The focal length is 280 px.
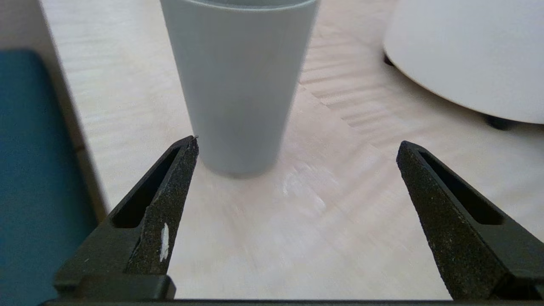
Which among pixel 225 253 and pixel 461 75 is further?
pixel 461 75

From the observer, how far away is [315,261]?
16.3 centimetres

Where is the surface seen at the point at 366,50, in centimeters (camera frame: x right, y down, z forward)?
(12.5, -13.8, 36.3)

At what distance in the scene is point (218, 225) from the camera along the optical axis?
0.17 m

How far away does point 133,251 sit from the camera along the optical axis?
70mm

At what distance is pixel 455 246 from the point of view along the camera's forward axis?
0.08 meters

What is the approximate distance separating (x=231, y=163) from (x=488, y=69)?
22.7cm

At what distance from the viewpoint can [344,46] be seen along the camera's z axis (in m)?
0.37

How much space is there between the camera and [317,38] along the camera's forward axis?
1.250 feet

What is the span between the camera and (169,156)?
11.0 centimetres

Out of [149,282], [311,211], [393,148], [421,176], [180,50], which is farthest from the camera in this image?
[393,148]

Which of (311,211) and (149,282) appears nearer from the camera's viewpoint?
(149,282)

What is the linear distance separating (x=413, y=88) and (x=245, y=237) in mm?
253

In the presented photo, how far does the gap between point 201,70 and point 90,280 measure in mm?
102

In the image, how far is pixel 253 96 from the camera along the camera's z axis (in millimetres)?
144

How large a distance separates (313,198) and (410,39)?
0.19m

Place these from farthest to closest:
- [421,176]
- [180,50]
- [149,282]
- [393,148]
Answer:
[393,148] > [180,50] > [421,176] > [149,282]

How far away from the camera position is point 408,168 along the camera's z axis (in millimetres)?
114

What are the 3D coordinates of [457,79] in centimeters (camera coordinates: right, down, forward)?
(16.7, -6.8, 24.6)

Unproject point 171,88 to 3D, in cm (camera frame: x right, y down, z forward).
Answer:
(-10.0, -6.8, 27.6)

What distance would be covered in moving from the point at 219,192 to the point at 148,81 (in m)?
0.16

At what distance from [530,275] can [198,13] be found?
0.13 m

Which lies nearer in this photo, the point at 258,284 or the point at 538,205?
the point at 258,284
